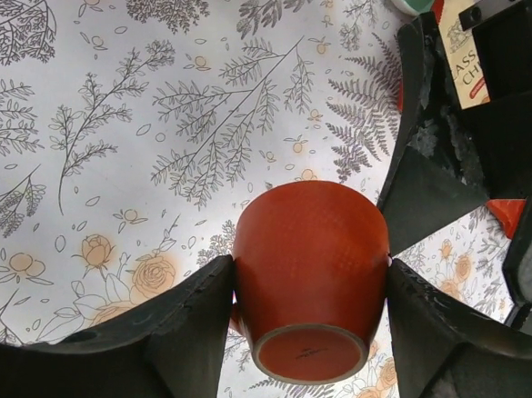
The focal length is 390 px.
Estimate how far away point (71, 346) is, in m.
0.065
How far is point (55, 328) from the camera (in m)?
0.231
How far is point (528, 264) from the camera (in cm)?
10.3
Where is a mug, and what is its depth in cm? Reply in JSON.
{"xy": [310, 266], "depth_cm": 12.5}
